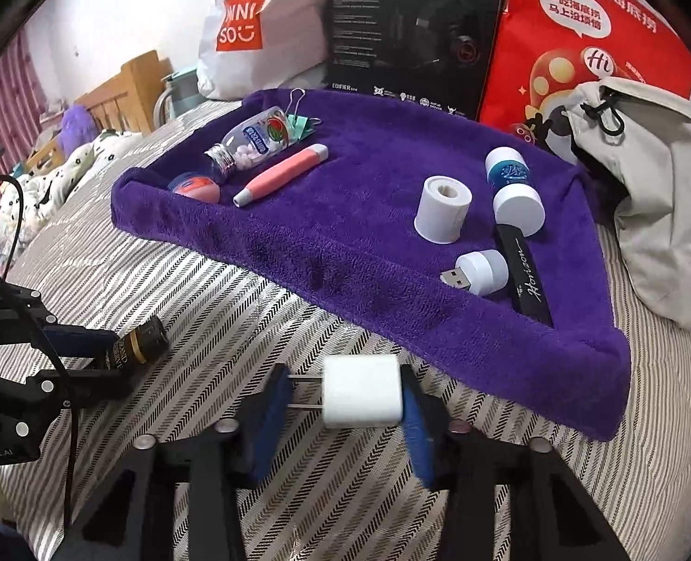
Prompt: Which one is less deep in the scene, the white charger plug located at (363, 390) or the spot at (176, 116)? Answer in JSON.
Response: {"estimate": "white charger plug located at (363, 390)"}

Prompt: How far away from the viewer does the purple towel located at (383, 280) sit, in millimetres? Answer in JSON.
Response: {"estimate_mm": 112}

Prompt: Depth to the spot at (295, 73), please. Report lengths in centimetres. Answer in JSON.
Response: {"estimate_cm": 32.0}

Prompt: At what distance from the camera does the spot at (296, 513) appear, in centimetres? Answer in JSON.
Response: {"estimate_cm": 8.5}

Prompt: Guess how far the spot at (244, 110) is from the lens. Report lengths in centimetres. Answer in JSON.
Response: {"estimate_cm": 24.6}

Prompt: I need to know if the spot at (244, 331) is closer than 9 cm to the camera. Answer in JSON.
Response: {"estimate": false}

